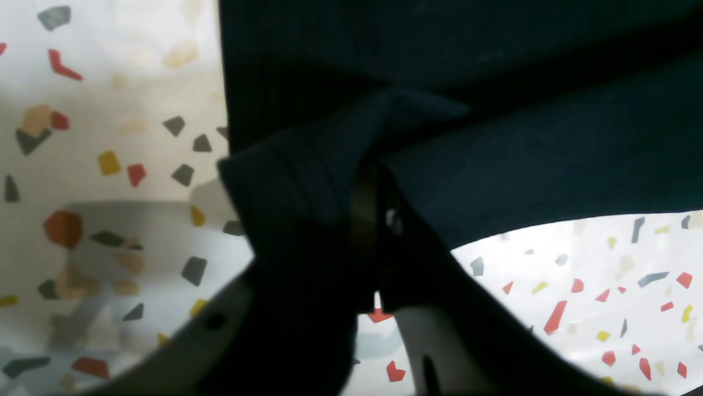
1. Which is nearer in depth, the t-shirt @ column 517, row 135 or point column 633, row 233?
the t-shirt @ column 517, row 135
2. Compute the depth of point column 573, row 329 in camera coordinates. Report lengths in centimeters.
about 18.9cm
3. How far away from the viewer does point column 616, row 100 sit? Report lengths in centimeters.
about 14.8cm
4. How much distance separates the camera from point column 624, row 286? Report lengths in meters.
about 0.190m
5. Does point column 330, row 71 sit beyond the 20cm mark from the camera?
no
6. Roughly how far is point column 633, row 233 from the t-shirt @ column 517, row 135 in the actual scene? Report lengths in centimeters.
about 10.3cm
